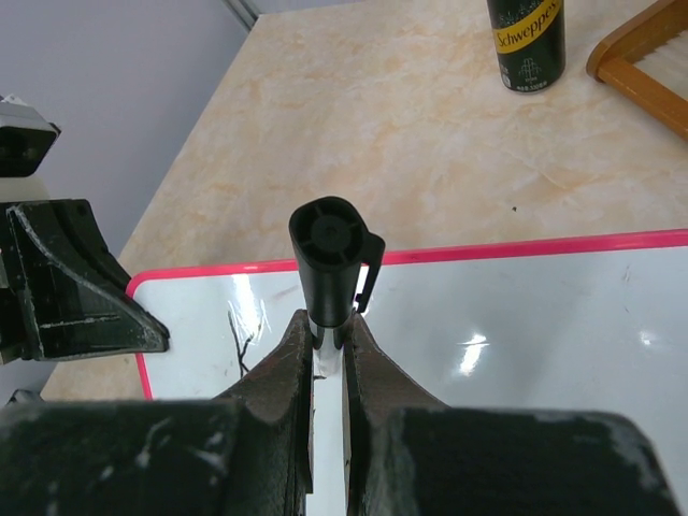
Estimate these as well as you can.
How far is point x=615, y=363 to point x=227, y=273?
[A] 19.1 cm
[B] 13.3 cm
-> A
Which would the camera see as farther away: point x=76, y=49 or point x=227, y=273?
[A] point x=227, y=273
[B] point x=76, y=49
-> B
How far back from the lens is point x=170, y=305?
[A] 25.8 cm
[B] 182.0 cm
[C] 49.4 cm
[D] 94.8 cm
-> A
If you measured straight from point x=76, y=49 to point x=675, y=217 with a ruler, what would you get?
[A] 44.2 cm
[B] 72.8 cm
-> B
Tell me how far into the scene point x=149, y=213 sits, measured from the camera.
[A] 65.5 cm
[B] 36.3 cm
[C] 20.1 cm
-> A
